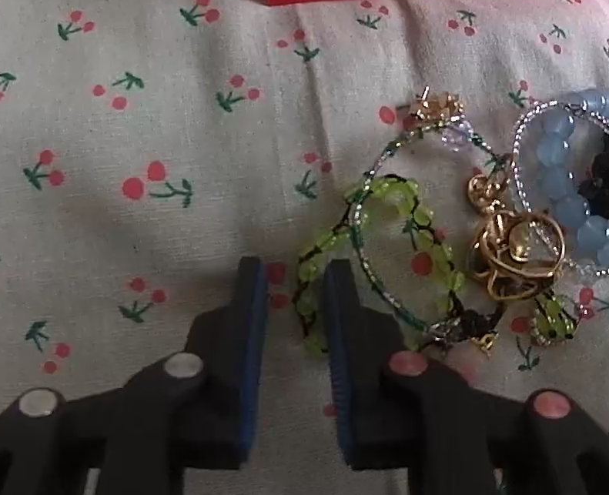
camera to the surface at <362, 370> longer than camera to the surface at <48, 164>? Answer in JSON.
=> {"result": false}
At what distance from the camera does the surface at <418, 225> appear? (Unit: centimeters) Answer in JSON.
=> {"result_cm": 13.0}
From the camera, how far is the surface at <524, 58>? (Unit: centimeters) Answer in JSON.
=> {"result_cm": 14.6}
how far away is the surface at <326, 235> from the camera in this shot
(Unit: centimeters) Answer in JSON.
=> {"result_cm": 12.5}
Depth to the surface at <212, 15>, please. (Unit: centimeters) Answer in JSON.
=> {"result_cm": 12.8}
For the log: distance between the surface at <419, 41> and the surface at <326, 235>? (Unit: centimeters) Answer in JSON.
=> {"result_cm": 7.4}
